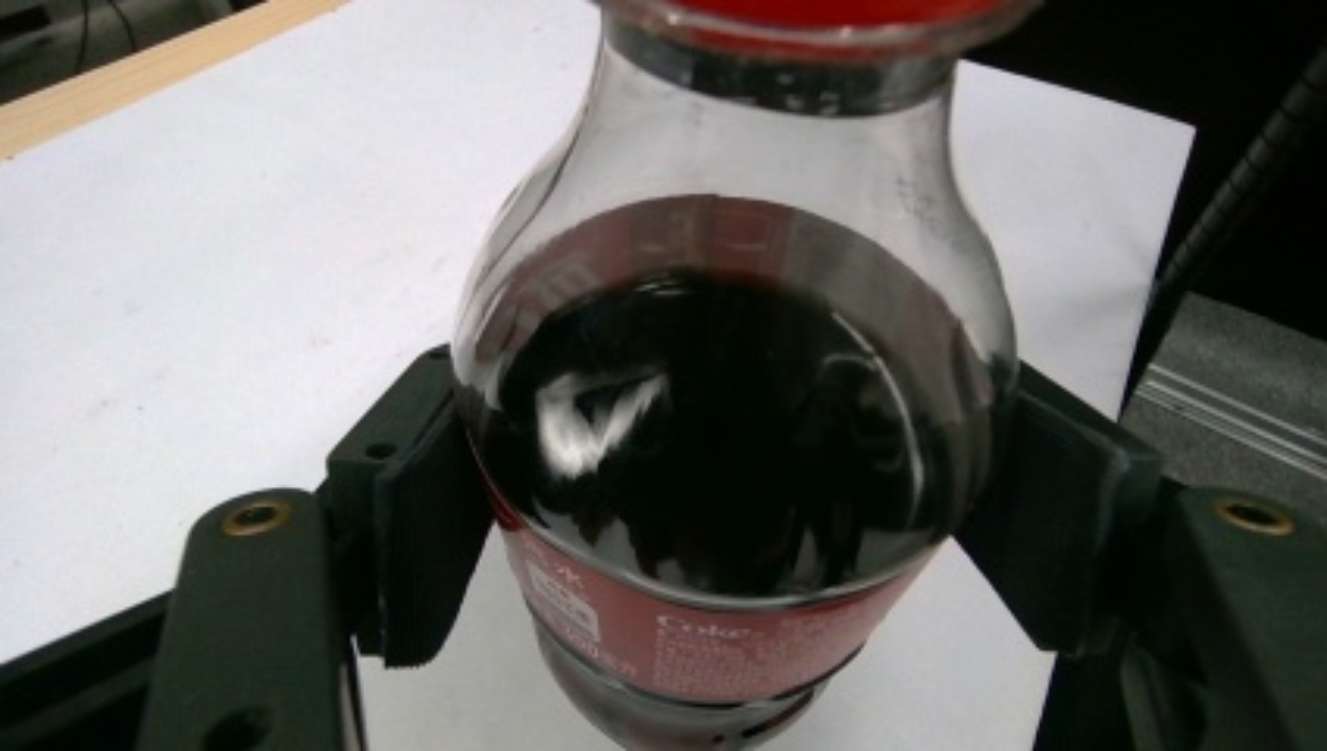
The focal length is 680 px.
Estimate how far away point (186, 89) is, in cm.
37.3
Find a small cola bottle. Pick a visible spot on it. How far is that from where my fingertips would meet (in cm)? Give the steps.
Where the fingertips would meet: at (725, 414), depth ≈ 11.2 cm
Small cola bottle: at (733, 342), depth ≈ 6.7 cm
Ahead = object depth - fingertip depth = 6.7 - 11.2 = -4.5 cm
Right of the fingertips ≈ -0.3 cm
Down from the fingertips ≈ -1.0 cm
Straight-line distance = √(ahead² + right² + down²) = √((-4.5)² + (-0.3)² + (-1.0)²) = 4.6 cm
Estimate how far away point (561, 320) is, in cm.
7.2
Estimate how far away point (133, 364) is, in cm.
25.4
